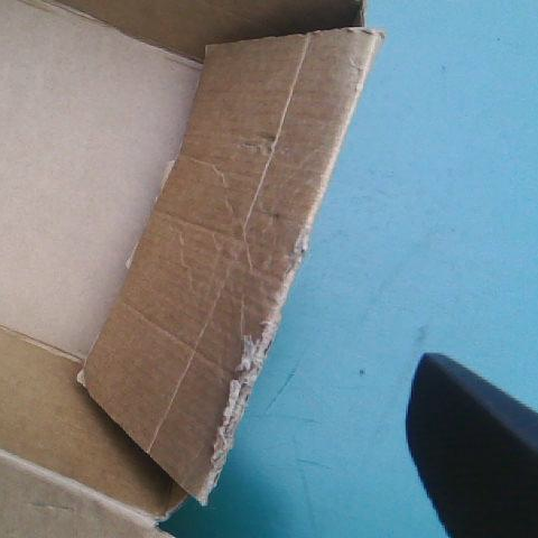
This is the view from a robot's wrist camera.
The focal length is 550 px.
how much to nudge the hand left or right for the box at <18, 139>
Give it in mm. Left: 99 mm
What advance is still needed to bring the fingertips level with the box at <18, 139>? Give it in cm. 20 cm
